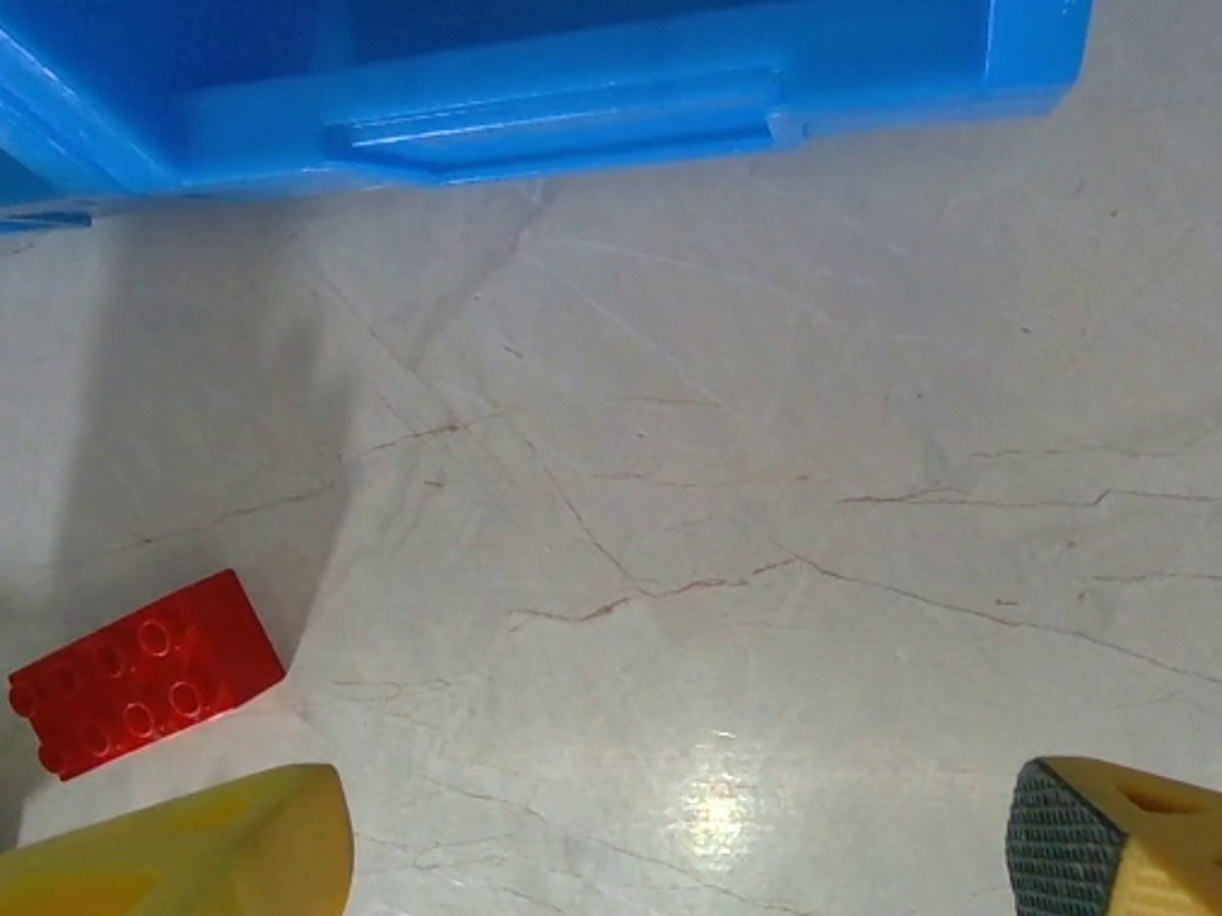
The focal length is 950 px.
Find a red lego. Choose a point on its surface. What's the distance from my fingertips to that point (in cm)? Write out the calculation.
Where the fingertips would meet: pixel (681, 813), depth: about 9.3 cm
Red lego: pixel (191, 656), depth: about 22.4 cm
Ahead = object depth - fingertip depth = 22.4 - 9.3 = 13.1 cm
Right of the fingertips: about -11.4 cm
Down from the fingertips: about 1.3 cm
Distance = sqrt(ahead^2 + right^2 + down^2) = sqrt(13.1^2 + (-11.4)^2 + 1.3^2) = 17.4 cm
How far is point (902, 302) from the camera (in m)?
0.185
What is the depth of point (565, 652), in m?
0.219
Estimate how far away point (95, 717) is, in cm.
23.3
